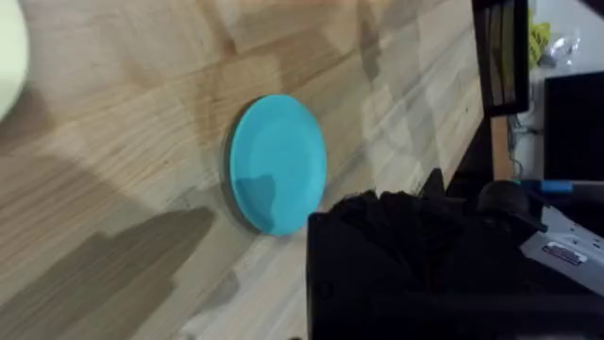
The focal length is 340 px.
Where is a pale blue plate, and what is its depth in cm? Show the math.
Pixel: (277, 161)
Endpoints: (277, 94), (277, 234)
Size in pixels = 234 - 94 = 140 px
Real size ≈ 11.3 cm
Distance from the camera = focal length × real size / size in pixels = 340 × 11.3 / 140 = 27.4 cm
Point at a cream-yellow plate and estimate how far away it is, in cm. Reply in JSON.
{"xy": [13, 31], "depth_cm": 14.8}
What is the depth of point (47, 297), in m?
0.164
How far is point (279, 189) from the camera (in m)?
0.285
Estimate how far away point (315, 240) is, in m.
0.151
